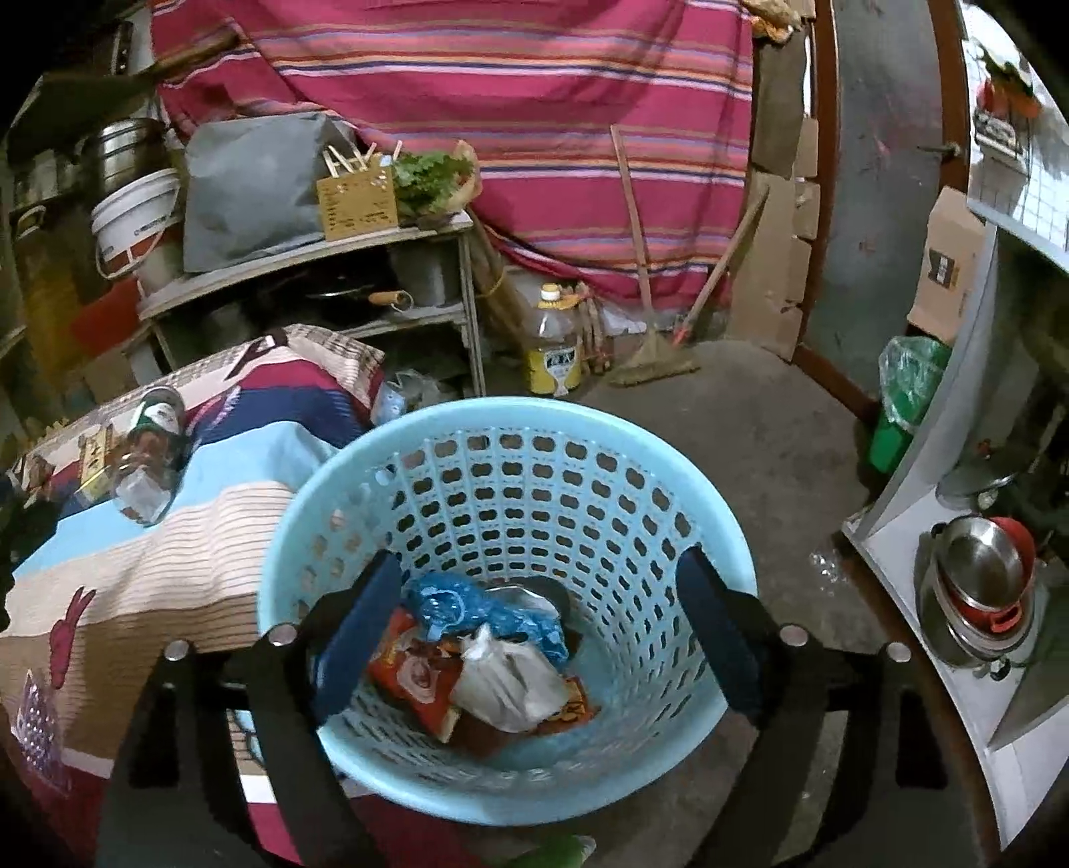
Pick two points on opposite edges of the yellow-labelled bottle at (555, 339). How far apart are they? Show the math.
Actual size ≈ 12.6 cm
Edges: (532, 339), (578, 339)
Size in the image = 578 - 532 = 46 px
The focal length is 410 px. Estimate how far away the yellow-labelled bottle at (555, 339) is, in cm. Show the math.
Depth = focal length · actual size / size in the image = 410 · 12.6 / 46 = 112.3 cm
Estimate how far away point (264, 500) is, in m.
0.22
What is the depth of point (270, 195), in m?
0.59
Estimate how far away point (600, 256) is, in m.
1.19
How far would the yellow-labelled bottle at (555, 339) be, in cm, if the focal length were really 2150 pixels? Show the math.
Depth = focal length · actual size / size in the image = 2150 · 12.6 / 46 = 588.9 cm
